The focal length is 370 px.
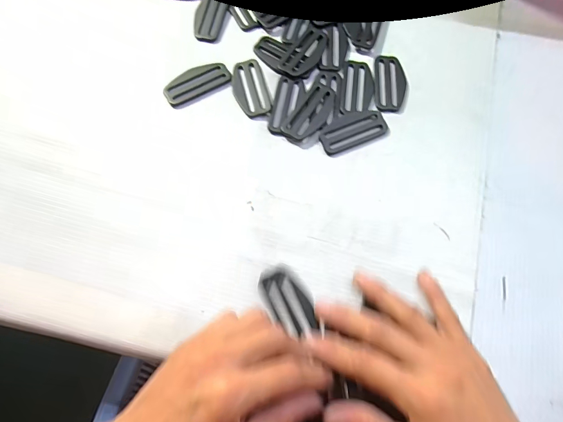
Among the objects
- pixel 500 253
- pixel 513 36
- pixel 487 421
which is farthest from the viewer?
pixel 513 36

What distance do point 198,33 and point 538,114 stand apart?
32.1 cm

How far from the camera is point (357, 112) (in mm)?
318

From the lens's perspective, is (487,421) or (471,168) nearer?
(487,421)

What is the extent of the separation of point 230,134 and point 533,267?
0.260 meters

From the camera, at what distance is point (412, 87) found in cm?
32.9

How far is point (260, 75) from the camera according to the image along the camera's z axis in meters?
0.332

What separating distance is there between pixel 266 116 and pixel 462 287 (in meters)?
0.208

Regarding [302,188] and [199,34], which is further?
[199,34]

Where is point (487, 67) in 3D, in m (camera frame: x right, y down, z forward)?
(0.192, -0.134, 0.335)

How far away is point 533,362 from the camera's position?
245 millimetres

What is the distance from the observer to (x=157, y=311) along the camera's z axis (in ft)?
0.862

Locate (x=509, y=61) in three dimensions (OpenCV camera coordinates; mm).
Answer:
(216, -141, 339)

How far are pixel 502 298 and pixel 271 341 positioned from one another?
174mm

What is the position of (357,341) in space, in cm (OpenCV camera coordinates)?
(4.8, 8.3, 23.0)

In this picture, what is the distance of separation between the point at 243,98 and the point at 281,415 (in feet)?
0.806

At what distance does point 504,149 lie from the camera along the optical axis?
0.305 meters

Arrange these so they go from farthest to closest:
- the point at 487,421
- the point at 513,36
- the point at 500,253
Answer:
1. the point at 513,36
2. the point at 500,253
3. the point at 487,421

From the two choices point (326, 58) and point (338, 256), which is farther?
point (326, 58)

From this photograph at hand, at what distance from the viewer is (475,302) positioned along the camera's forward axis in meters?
0.262

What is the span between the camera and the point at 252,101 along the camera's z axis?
32.1 centimetres

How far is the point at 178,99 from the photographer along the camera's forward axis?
0.326 m

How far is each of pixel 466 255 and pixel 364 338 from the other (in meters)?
0.110
